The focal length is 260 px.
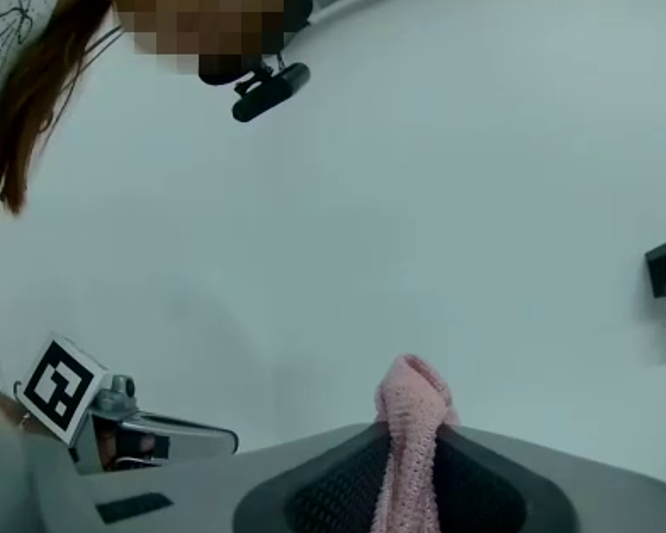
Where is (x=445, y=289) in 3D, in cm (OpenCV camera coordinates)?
(25.6, 5.0, 54.8)

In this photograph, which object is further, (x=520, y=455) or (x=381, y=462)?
(x=381, y=462)

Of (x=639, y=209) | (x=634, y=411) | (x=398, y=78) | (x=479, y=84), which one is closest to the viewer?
(x=634, y=411)

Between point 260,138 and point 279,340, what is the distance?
777 mm

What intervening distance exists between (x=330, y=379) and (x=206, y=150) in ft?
2.636

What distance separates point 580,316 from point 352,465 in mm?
560

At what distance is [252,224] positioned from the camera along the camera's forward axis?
2.985 feet

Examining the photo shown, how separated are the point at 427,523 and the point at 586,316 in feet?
1.779

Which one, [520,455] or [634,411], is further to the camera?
[634,411]

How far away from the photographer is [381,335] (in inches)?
24.68

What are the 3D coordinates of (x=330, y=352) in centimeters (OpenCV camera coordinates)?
(-1.4, 24.0, 71.4)

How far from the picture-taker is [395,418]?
9.3cm

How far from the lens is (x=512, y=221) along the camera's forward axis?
1.579ft

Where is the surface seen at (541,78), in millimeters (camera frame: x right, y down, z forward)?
(518, -549, 483)

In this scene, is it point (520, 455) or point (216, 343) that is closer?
point (520, 455)

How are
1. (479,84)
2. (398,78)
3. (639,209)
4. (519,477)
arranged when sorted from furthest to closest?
1. (398,78)
2. (479,84)
3. (639,209)
4. (519,477)

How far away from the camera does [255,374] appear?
75.8cm

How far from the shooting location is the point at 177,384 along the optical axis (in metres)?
0.575

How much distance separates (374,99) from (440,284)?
670 millimetres

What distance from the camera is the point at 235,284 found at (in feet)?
2.609

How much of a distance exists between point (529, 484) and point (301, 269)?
81.7cm

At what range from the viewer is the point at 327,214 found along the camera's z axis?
817 millimetres

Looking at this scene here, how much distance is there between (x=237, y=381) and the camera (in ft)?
2.301
